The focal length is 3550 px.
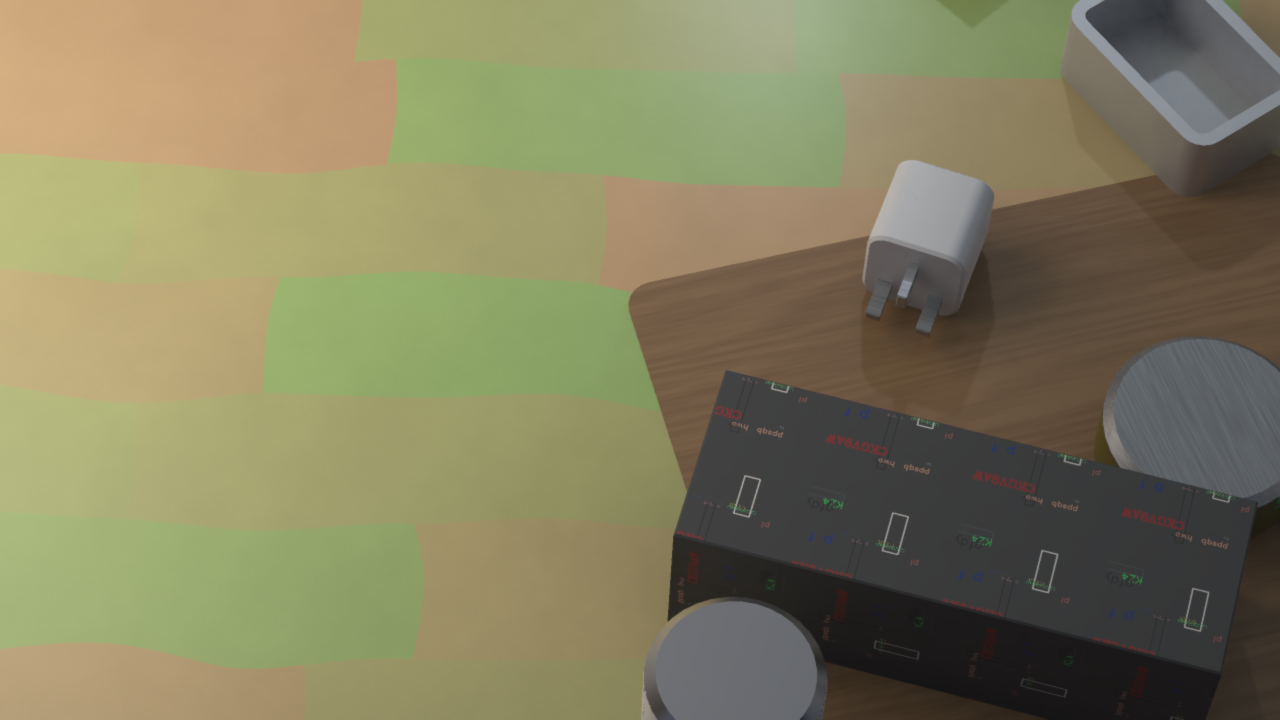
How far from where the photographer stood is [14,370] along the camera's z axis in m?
1.475

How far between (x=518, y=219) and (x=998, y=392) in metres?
0.219

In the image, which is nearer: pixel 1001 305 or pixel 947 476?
pixel 947 476

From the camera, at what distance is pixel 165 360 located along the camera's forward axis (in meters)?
1.480

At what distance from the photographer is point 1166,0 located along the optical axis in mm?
1575

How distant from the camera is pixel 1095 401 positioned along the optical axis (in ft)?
4.855

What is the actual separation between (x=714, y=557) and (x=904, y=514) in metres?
0.075

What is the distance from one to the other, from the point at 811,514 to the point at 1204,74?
0.332 m

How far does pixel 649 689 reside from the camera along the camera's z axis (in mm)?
1268

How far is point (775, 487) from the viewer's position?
4.500 ft

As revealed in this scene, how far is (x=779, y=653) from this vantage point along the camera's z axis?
1275mm

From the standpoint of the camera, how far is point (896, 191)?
4.864ft

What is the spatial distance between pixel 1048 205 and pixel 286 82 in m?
0.337

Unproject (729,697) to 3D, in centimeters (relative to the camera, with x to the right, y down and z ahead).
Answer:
(3.2, 12.0, 126.5)

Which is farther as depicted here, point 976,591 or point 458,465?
point 458,465

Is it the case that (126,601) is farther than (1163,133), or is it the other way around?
(1163,133)

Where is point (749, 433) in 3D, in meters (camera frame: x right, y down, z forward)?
(0.043, 0.029, 1.384)
